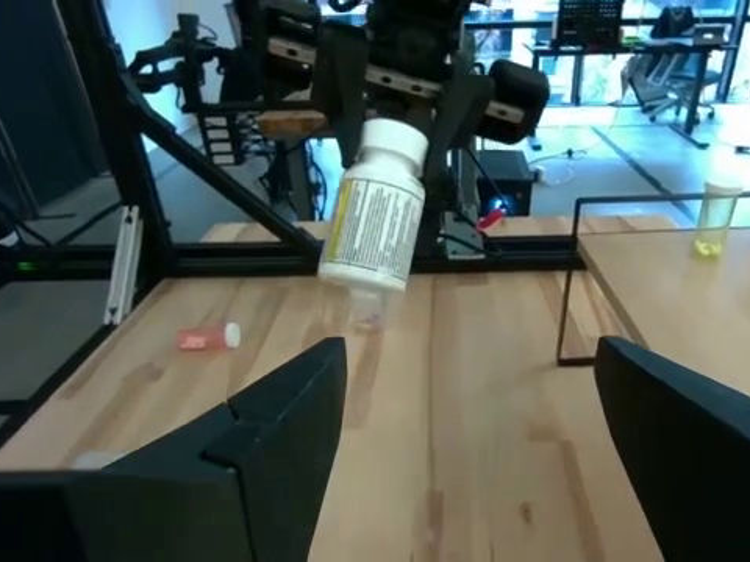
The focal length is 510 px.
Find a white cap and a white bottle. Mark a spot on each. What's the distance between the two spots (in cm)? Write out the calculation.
White cap: at (392, 135), depth: about 28.3 cm
White bottle: at (367, 252), depth: about 26.7 cm
Difference across the image: about 6.7 cm
Depth difference = 28.3 - 26.7 = 1.6 cm
Distance = sqrt(difference across the image^2 + depth difference^2) = sqrt(6.7^2 + 1.6^2) = 6.9 cm
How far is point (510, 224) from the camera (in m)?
0.802
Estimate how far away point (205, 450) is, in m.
0.060
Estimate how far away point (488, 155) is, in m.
2.285
